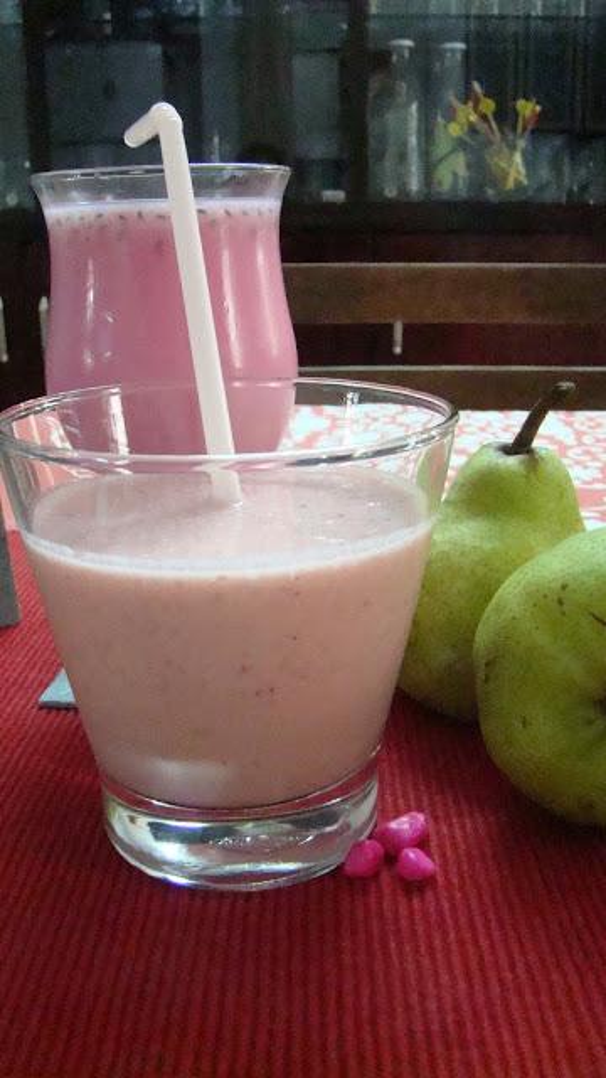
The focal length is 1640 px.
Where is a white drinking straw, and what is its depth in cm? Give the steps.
Location: (192, 283)
Endpoints: (159, 101), (233, 499)
Span in pixels = √((233 − 159)² + (499 − 101)²) = 405 px
True span ≈ 9.4 cm
Depth = focal length × true span / span in pixels = 1640 × 9.4 / 405 = 38.1 cm
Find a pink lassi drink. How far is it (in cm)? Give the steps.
Location: (233, 627)
Endpoints: (58, 637), (411, 613)
Span in pixels = √((411 − 58)² + (637 − 613)²) = 354 px
True span ≈ 7.6 cm
Depth = focal length × true span / span in pixels = 1640 × 7.6 / 354 = 35.2 cm
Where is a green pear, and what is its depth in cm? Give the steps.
Location: (483, 555)
Endpoints: (419, 699), (561, 383)
Span in pixels = √((561 − 419)² + (699 − 383)²) = 346 px
True span ≈ 8.7 cm
Depth = focal length × true span / span in pixels = 1640 × 8.7 / 346 = 41.2 cm
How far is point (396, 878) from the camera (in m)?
0.350
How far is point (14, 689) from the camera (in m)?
0.424
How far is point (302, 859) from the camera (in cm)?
35.5
